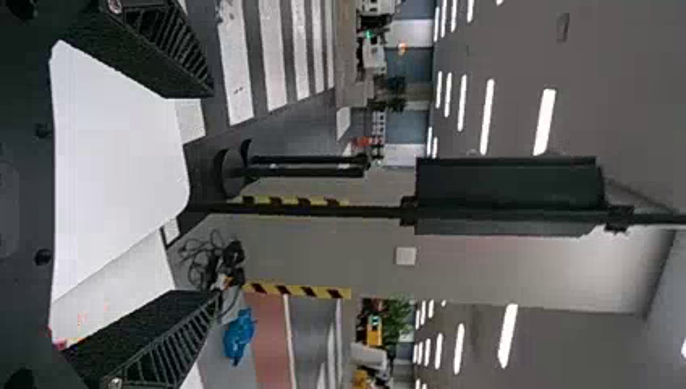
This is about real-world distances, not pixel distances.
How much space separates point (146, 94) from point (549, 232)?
4.955 feet

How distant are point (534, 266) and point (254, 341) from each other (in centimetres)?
216.7

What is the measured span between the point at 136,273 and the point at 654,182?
2779 mm

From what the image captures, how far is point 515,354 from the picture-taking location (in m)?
4.473

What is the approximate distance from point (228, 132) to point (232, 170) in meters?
0.266

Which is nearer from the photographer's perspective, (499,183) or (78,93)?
(78,93)

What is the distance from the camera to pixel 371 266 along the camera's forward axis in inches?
92.02

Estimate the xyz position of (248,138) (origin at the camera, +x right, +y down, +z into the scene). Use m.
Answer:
(-0.740, -0.402, 2.595)

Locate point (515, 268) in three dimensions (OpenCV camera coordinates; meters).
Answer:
(1.059, 0.478, 2.222)

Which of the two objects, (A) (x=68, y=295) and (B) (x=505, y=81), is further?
(B) (x=505, y=81)

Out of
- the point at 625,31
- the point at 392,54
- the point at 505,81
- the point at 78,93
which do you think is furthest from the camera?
the point at 392,54

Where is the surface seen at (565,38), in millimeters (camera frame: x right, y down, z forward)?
(2084, -1488, 3346)

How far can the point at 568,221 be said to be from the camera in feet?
4.257

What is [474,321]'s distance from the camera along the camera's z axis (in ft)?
21.219

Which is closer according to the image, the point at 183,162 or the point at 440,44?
the point at 183,162

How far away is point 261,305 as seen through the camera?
2.976 m

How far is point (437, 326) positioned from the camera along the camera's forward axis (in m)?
10.123

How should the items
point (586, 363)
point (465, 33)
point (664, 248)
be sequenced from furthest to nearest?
point (465, 33)
point (586, 363)
point (664, 248)

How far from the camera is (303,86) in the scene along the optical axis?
4044 mm

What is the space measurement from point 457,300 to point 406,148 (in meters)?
12.265

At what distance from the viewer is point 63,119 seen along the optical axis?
13.48 inches

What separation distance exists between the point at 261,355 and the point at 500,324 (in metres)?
3.657

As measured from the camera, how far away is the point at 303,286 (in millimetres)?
2441
